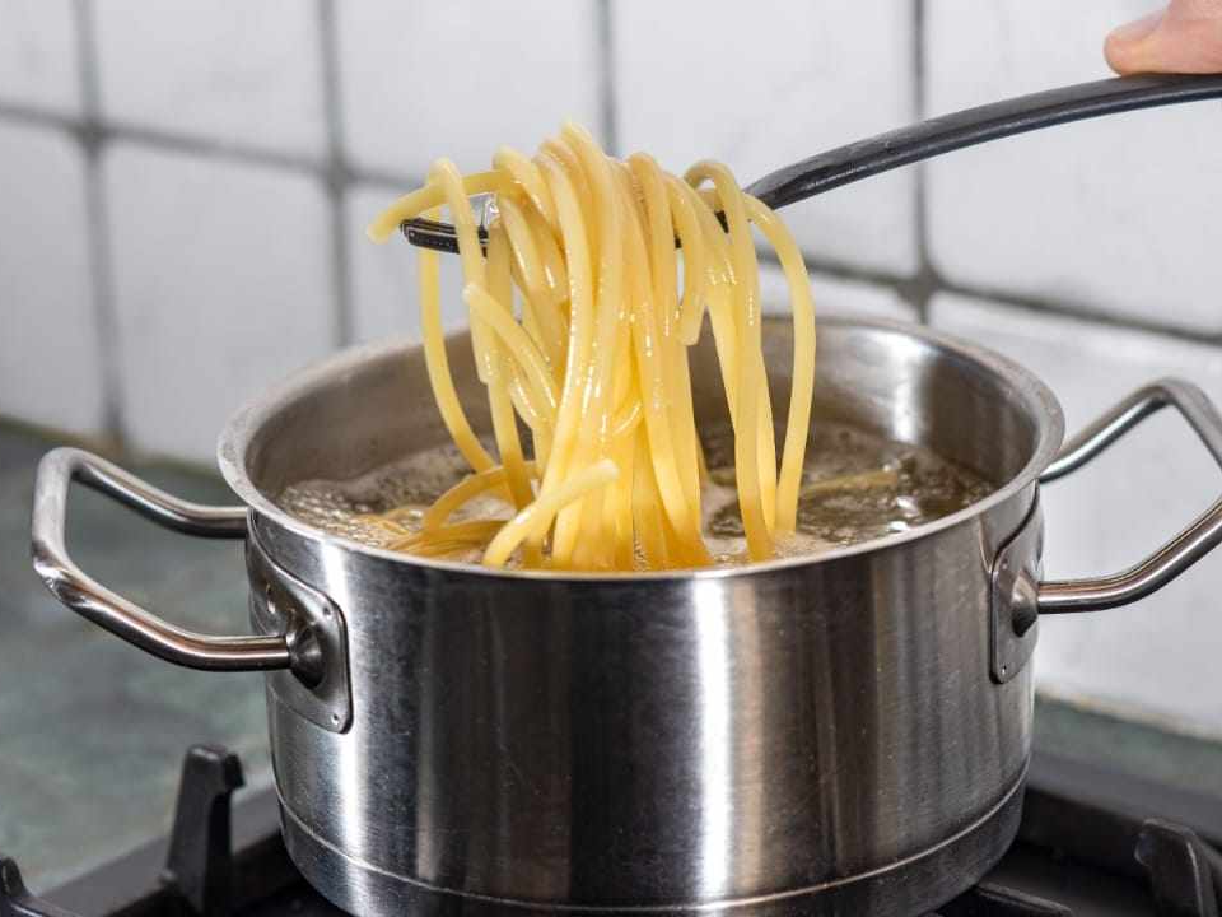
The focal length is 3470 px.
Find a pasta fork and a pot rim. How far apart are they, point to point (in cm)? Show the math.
Pasta fork: pixel (1020, 122), depth ≈ 81.8 cm
Pot rim: pixel (381, 349), depth ≈ 87.7 cm
Offset in the image plane ≈ 16.5 cm
Depth offset = 87.7 − 81.8 = 5.9 cm
Distance = √(offset in the image plane² + depth offset²) = √(16.5² + 5.9²) = 17.5 cm
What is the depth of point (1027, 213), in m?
1.010
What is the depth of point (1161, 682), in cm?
103.8
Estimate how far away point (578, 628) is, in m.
0.737
